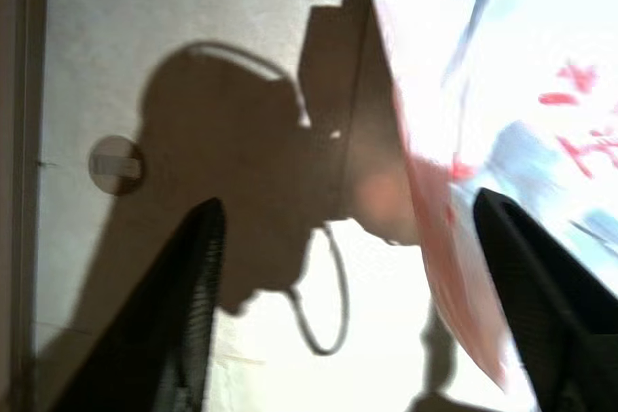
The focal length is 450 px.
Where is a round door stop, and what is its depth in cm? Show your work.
Pixel: (113, 165)
Edges: (116, 135), (116, 195)
Size in the image = 195 - 135 = 60 px
Physical size: about 6.2 cm
Depth = focal length * physical size / size in the image = 450 * 6.2 / 60 = 46.5 cm
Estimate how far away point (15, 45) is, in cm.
42.4
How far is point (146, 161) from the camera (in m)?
0.45
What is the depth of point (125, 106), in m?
0.45
